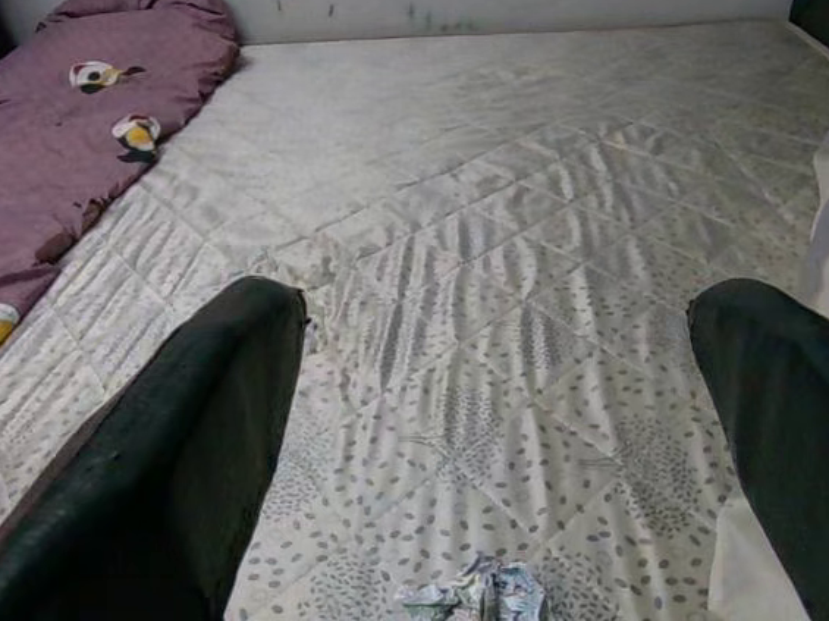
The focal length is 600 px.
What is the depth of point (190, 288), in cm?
71.3
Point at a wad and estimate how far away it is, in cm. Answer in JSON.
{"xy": [476, 595], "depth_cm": 39.9}
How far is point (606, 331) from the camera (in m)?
0.61
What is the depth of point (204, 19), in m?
1.28
